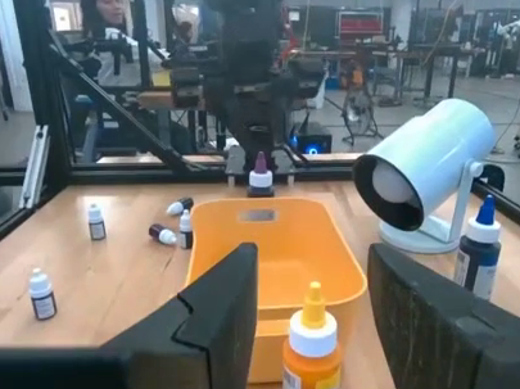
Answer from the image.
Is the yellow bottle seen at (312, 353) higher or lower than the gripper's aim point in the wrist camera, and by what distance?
down 105mm

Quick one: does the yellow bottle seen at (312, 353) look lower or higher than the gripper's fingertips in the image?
lower

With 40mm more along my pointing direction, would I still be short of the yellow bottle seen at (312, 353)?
yes

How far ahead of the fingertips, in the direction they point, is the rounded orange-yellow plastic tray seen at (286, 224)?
about 321mm

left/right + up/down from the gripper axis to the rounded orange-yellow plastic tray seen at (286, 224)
left 3mm; down 133mm

